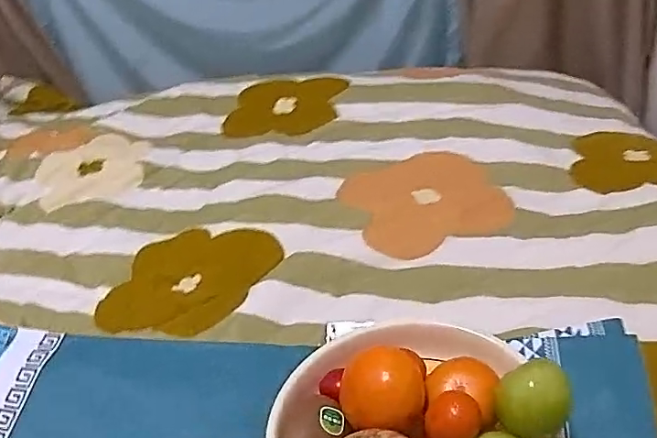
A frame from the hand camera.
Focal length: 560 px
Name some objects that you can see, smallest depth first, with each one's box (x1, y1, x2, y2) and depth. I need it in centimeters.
1. orange fruit: [339, 345, 425, 432]; 34.7 cm
2. orange fruit: [426, 356, 499, 429]; 36.4 cm

